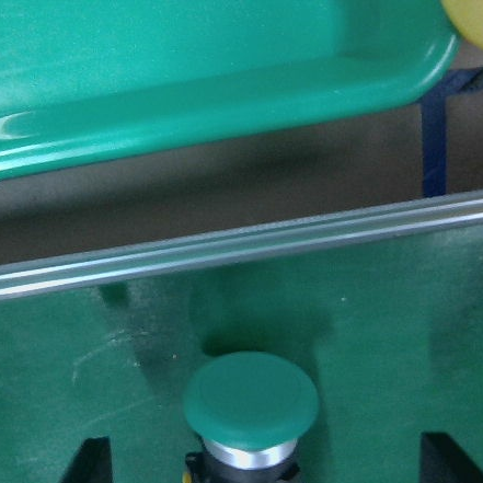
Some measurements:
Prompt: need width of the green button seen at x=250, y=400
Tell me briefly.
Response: The real-world width of the green button seen at x=250, y=400 is close to 40 millimeters.

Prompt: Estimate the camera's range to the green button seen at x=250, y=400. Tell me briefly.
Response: The green button seen at x=250, y=400 has a depth from the camera of 151 millimeters.

